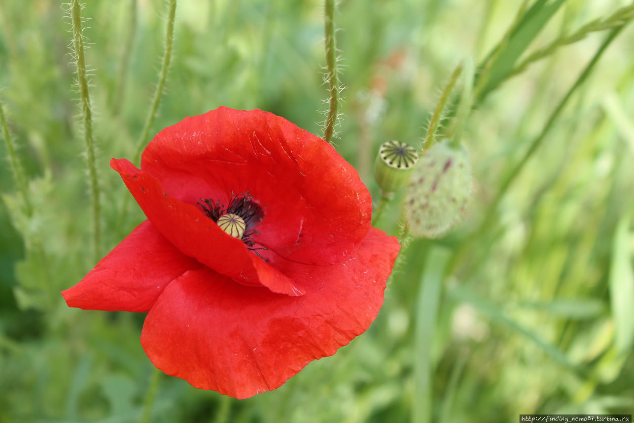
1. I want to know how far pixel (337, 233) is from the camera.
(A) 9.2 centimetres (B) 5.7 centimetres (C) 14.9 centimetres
C
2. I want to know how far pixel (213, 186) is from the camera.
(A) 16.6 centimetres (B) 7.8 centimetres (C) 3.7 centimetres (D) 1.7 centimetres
A
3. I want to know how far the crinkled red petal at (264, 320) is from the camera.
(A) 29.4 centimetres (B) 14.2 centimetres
B
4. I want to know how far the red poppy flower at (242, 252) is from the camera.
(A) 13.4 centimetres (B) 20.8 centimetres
A
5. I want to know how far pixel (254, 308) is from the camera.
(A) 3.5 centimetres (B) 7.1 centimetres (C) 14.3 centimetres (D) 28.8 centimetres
C
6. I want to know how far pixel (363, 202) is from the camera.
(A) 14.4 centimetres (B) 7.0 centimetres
A
